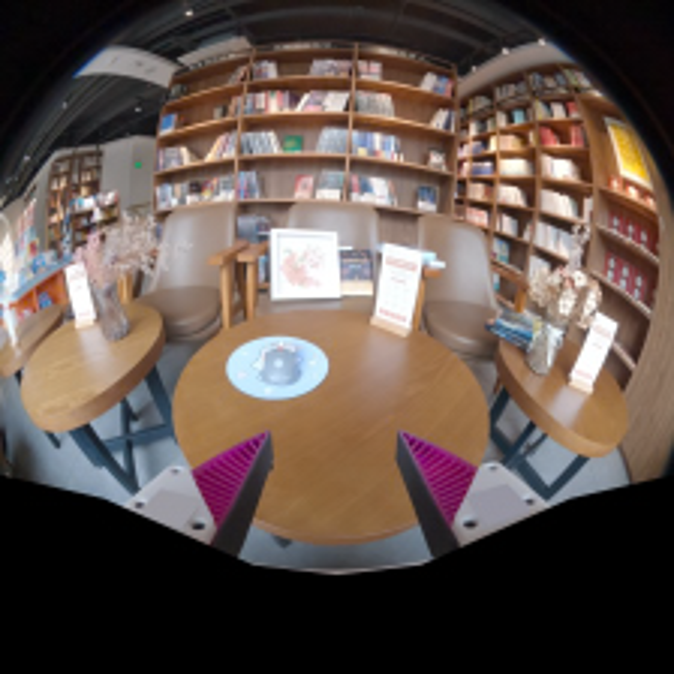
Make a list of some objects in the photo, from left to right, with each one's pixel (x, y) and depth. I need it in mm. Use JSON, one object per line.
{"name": "brown leather chair", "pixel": [194, 284], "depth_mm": 1164}
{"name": "round blue mouse pad", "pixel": [275, 368], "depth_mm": 449}
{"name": "gray computer mouse", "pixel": [281, 365], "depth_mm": 451}
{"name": "white framed picture", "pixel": [305, 266], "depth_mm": 1049}
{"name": "round wooden side table", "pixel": [335, 479], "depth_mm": 306}
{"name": "brown leather chair", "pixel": [353, 224], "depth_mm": 1169}
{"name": "dark book", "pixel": [356, 266], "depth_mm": 1142}
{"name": "white sign with wooden base", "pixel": [401, 266], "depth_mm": 600}
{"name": "brown leather chair", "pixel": [455, 308], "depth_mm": 1134}
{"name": "glass vase", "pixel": [543, 350], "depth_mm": 511}

